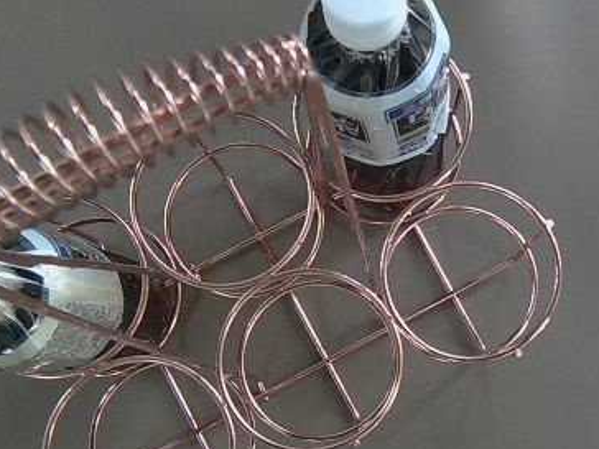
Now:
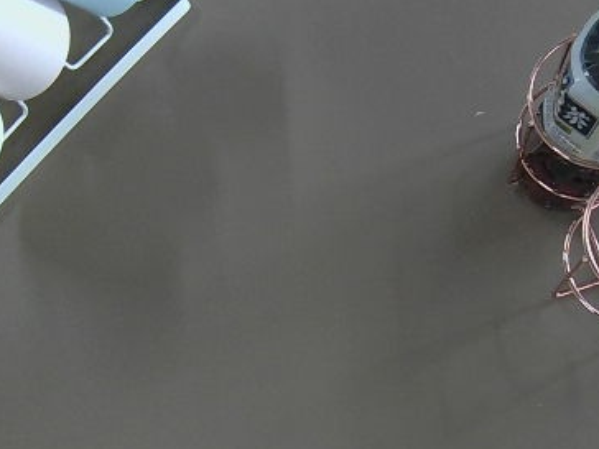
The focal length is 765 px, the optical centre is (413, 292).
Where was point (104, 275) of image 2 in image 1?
out of view
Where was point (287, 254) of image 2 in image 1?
out of view
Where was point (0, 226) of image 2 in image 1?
out of view
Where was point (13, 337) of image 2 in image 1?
out of view
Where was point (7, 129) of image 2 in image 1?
out of view
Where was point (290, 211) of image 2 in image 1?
out of view
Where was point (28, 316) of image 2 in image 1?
out of view
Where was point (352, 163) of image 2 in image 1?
out of view
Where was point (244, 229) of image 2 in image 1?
out of view
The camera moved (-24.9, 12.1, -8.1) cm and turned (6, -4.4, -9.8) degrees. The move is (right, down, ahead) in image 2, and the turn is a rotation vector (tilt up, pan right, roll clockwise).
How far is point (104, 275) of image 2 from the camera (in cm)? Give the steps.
Same point in image 1: out of view, so can't triangulate
Depth by eye ≈ 54.4 cm
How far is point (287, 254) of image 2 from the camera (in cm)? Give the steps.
Same point in image 1: out of view, so can't triangulate
Depth by eye ≈ 54.7 cm
